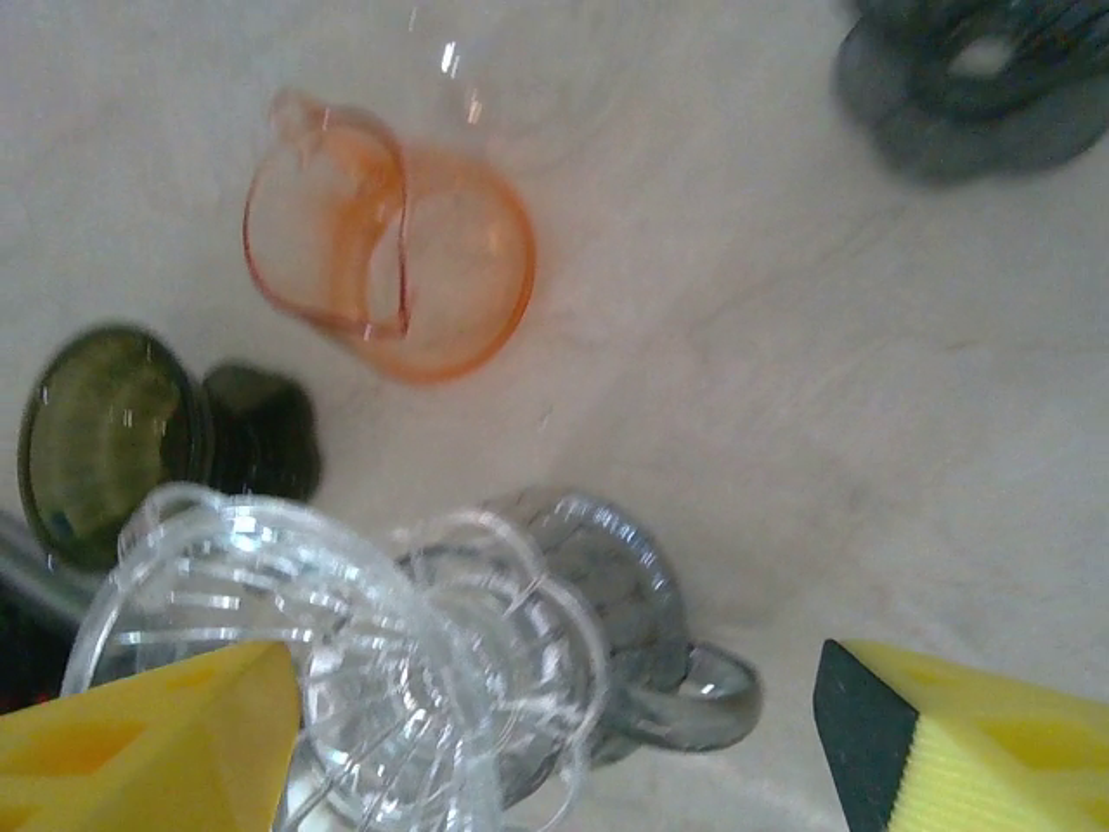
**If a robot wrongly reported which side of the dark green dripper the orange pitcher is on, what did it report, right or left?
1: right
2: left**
2

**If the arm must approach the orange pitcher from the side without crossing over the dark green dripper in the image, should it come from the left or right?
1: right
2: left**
1

